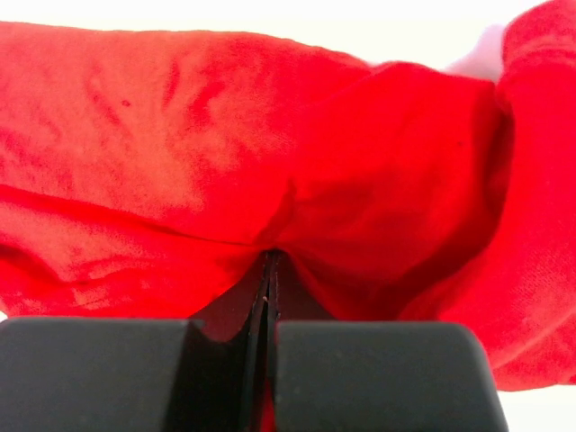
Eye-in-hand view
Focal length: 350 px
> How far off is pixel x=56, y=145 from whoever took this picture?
13.1 cm.
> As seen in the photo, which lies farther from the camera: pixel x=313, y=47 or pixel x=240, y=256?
Pixel x=240, y=256.
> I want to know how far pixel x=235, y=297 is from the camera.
9.4 cm.
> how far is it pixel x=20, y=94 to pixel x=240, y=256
10.0 cm.
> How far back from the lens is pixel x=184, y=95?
11.9 cm.
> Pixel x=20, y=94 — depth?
12.8 cm.
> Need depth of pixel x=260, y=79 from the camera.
11.5 cm.
